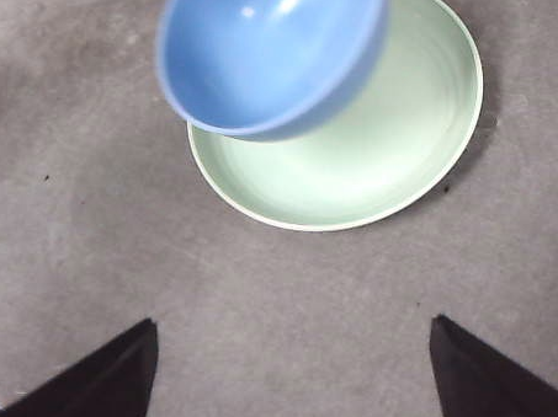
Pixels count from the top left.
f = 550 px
<question>I need to center on the green plate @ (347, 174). Shift left or right? Tell me briefly.</question>
<answer>Right, judging by the image.</answer>
<question>Along the gripper's pointing direction, would the green plate lie beyond a 14 cm advance? Reply YES or NO.</question>
<answer>YES</answer>
<question>If the hand keeps moving straight where it points, how far until the fingertips are level with the blue bowl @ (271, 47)? (in centimetres) Tell me briefly.</question>
<answer>That'd be 25.6 cm.</answer>
<question>Is the tool tip left of the blue bowl? Reply YES or NO.</question>
<answer>NO</answer>
<question>In the wrist-mounted camera's frame, is an up or a down shift needed to point at the blue bowl? Tell me briefly.</question>
<answer>Up from the camera's view.</answer>
